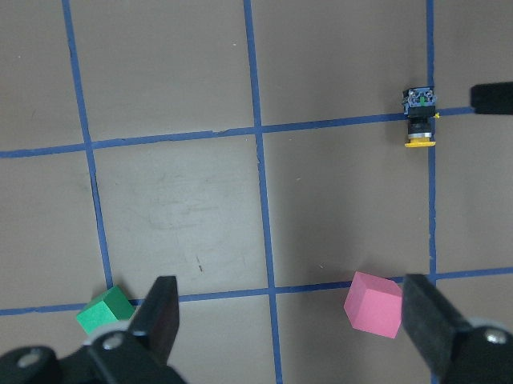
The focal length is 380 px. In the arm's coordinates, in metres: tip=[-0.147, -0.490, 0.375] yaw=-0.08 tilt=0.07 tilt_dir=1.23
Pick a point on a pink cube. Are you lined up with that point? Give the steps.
Pink cube: at (374, 298)
Spot straight below the gripper: (273, 180)
Offset right in the image ≈ 0.128 m
Offset up in the image ≈ -0.151 m
Image right, in the arm's axes = (cos(yaw), sin(yaw)) = (cos(-0.08), sin(-0.08)) = (0.997, -0.080)
Image up, in the arm's axes = (-sin(yaw), cos(yaw)) = (0.080, 0.997)
Move = offset right × image right + offset up × image up = 0.128 × (0.997, -0.080) + (-0.151) × (0.080, 0.997) = (0.116, -0.161) m
Goal = tip + move = (-0.147, -0.490) + (0.116, -0.161) = (-0.031, -0.651) m
Length of the move = √(0.116² + (-0.161)²) = 0.198 m
Lined up (within 0.02 m)? 0.198 ≥ 0.02, so no
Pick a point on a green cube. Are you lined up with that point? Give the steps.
Green cube: at (111, 307)
Spot straight below the gripper: (273, 180)
Offset right in the image ≈ -0.227 m
Offset up in the image ≈ -0.168 m
Image right, in the arm's axes = (cos(yaw), sin(yaw)) = (cos(-0.08), sin(-0.08)) = (0.997, -0.080)
Image up, in the arm's axes = (-sin(yaw), cos(yaw)) = (0.080, 0.997)
Move = offset right × image right + offset up × image up = -0.227 × (0.997, -0.080) + (-0.168) × (0.080, 0.997) = (-0.240, -0.149) m
Goal = tip + move = (-0.147, -0.490) + (-0.240, -0.149) = (-0.387, -0.639) m
Length of the move = √((-0.240)² + (-0.149)²) = 0.282 m
Lined up (within 0.02 m)? 0.282 ≥ 0.02, so no
